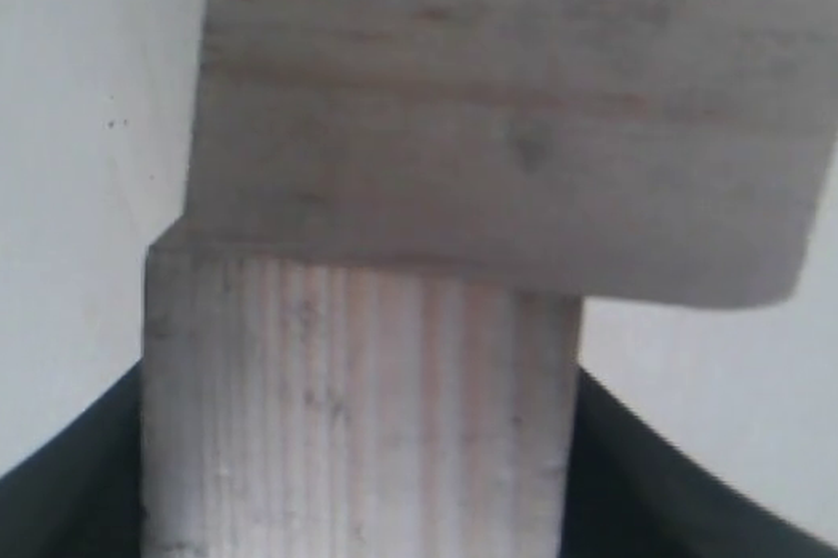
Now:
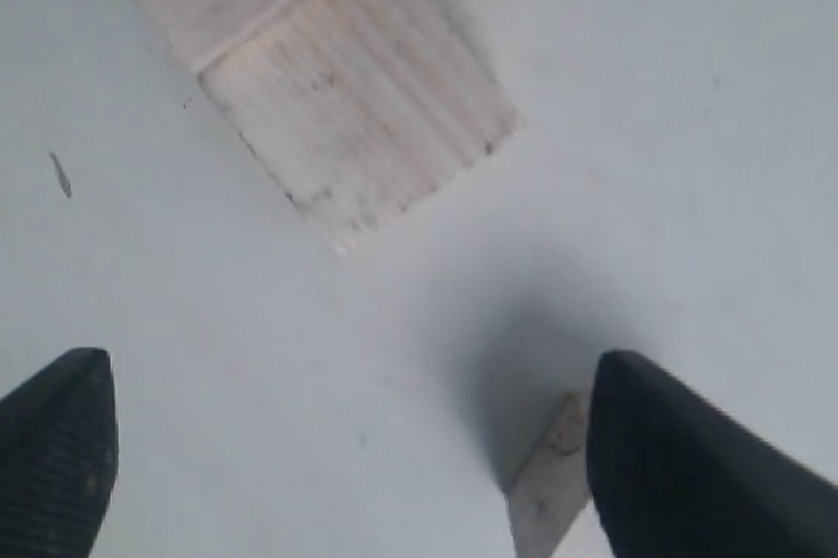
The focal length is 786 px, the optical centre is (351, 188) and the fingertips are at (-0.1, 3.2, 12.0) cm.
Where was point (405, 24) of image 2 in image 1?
[503, 419]
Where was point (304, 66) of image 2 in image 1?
[318, 356]
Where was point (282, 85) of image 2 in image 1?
[261, 352]
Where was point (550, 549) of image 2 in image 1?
out of view
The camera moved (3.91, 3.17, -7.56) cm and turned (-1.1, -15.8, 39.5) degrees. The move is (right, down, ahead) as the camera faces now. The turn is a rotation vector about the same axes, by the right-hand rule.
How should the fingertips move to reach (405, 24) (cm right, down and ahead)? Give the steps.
In image 1: (503, 419)
Lens distortion: small
With the camera's turn undone = (503, 419) rotated by (1.1, 15.8, -39.5) degrees = (855, 186)
Parallax in x = 855 − 405 = 450 px
Pixels from centre = 855 − 351 = 504 px
Depth = (focal length × move right − pixels from centre × move ahead) ÷ parallax = (786 × 3.91 − 504 × (-7.56)) ÷ 450 = (3073.26 − (-3810.24)) ÷ 450 = 6883.5 ÷ 450 = 15.3 cm
Right of the camera = (x − centre x) × depth ÷ focal length = (405 − 351) × 15.3 ÷ 786 = 1.1 cm
Down from the camera = (y − centre y) × depth ÷ focal length = (24 − 188) × 15.3 ÷ 786 = -3.2 cm
Offset = (right, down, depth) − fingertips = (1.1, -3.2, 15.3) − (-0.1, 3.2, 12.0) = (1.2, -6.4, 3.3) cm
Is that point where the fingertips would close? no
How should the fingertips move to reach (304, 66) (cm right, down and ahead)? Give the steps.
In image 1: (318, 356)
Lens distortion: small
With the camera's turn undone = (318, 356) rotated by (1.1, 15.8, -39.5) degrees = (637, 256)
Parallax in x = 637 − 304 = 333 px
Pixels from centre = 637 − 351 = 286 px
Depth = (focal length × move right − pixels from centre × move ahead) ÷ parallax = (786 × 3.91 − 286 × (-7.56)) ÷ 333 = (3073.26 − (-2162.16)) ÷ 333 = 5235.42 ÷ 333 = 15.7 cm
Right of the camera = (x − centre x) × depth ÷ focal length = (304 − 351) × 15.7 ÷ 786 = -0.9 cm
Down from the camera = (y − centre y) × depth ÷ focal length = (66 − 188) × 15.7 ÷ 786 = -2.4 cm
Offset = (right, down, depth) − fingertips = (-0.9, -2.4, 15.7) − (-0.1, 3.2, 12.0) = (-0.8, -5.6, 3.7) cm
Is that point where the fingertips would close? no
